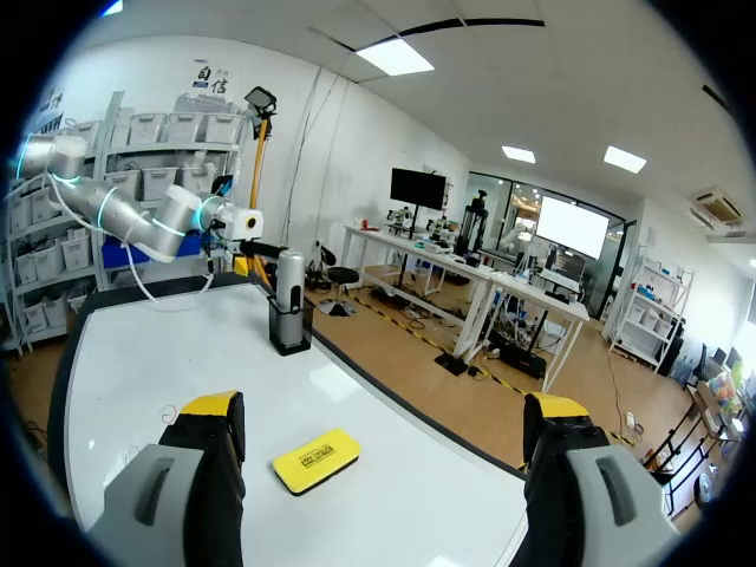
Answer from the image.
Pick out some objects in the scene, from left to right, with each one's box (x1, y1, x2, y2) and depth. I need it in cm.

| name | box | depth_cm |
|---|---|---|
| white storage bin | [182, 168, 214, 194] | 130.4 |
| white storage bin | [206, 115, 241, 144] | 122.9 |
| black mesh pen holder | [268, 296, 314, 356] | 43.5 |
| yellow whiteboard eraser | [273, 428, 360, 496] | 22.0 |
| black stool | [318, 267, 359, 317] | 213.6 |
| white desk | [341, 226, 494, 357] | 178.2 |
| black monitor | [390, 168, 445, 210] | 242.6 |
| white projection screen | [536, 196, 608, 259] | 158.3 |

